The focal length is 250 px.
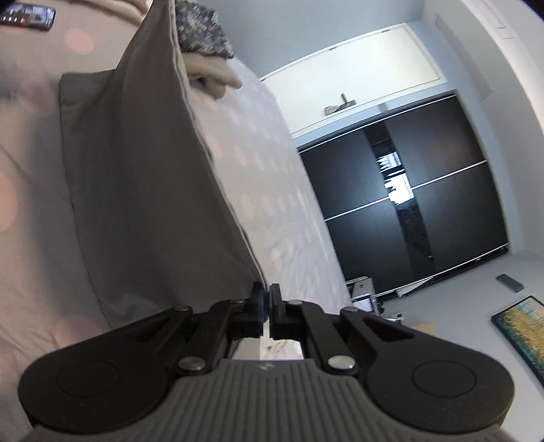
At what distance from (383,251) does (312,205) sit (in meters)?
1.436

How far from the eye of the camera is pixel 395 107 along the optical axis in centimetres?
224.6

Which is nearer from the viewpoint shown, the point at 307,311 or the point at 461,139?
the point at 307,311

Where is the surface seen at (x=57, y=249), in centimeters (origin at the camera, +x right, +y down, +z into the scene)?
(-24.0, 2.3, 21.3)

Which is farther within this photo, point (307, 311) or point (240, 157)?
point (240, 157)

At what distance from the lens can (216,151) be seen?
63.9 centimetres

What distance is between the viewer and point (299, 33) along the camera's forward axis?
6.600 ft

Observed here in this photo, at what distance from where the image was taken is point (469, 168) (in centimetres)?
205.3

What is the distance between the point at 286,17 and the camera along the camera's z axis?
1741 mm

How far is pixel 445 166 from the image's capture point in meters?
2.167

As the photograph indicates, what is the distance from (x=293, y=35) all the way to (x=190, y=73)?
7.193 ft

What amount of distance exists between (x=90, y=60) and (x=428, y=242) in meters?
2.918

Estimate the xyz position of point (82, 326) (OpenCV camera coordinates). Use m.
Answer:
(-0.211, 0.110, 0.213)

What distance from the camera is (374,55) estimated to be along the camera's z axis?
2.212 m

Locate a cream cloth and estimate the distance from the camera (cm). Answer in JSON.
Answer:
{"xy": [211, 74], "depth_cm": 60.9}

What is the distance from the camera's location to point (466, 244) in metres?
2.164

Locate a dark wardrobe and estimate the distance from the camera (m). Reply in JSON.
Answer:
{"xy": [408, 203], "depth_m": 2.382}

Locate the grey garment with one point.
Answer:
(142, 169)

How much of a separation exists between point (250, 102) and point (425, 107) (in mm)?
2220

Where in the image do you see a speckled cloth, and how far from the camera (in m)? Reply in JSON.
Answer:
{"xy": [201, 27], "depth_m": 0.576}

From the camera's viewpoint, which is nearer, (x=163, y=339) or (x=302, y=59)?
(x=163, y=339)
